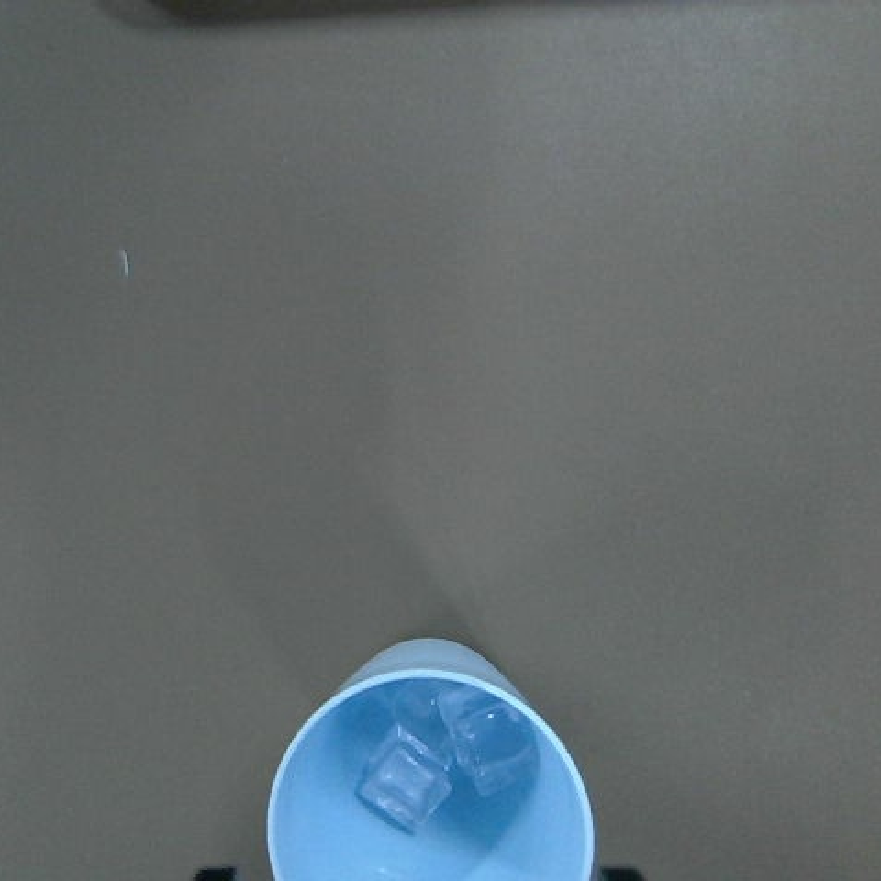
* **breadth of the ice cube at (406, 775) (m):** 0.025
